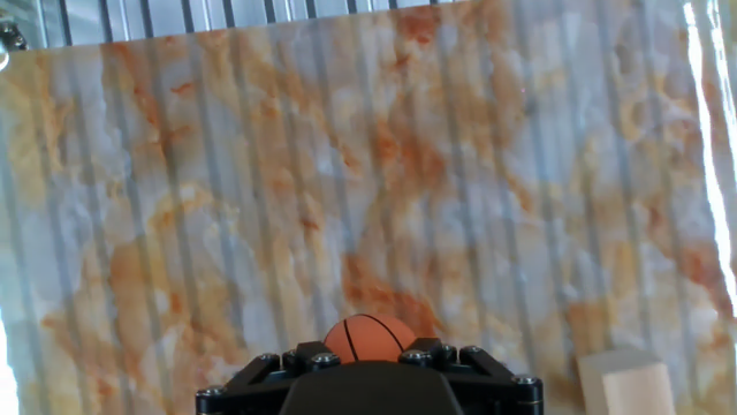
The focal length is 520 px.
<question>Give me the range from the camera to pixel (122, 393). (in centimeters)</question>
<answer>Estimated at 51.7 cm.</answer>
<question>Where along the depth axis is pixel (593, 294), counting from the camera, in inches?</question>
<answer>20.5 in, roughly.</answer>
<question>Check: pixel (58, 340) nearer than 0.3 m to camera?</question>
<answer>no</answer>
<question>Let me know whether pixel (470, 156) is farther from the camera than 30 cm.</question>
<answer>yes</answer>
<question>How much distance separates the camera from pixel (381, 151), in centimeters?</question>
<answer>The depth is 51.6 cm.</answer>
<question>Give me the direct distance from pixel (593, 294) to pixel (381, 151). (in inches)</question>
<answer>Somewhere around 10.0 in.</answer>
